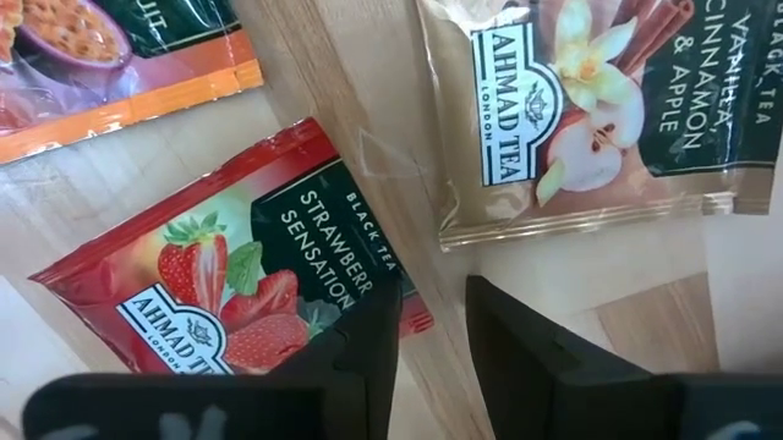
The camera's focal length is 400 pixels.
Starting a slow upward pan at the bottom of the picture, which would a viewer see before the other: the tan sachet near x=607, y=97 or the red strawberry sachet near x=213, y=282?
The red strawberry sachet.
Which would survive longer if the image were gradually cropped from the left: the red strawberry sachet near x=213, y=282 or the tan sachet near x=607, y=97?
The tan sachet.
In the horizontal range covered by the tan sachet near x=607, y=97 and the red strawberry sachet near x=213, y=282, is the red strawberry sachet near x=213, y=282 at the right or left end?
Left.
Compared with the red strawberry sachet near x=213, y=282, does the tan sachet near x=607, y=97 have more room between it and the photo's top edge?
No.
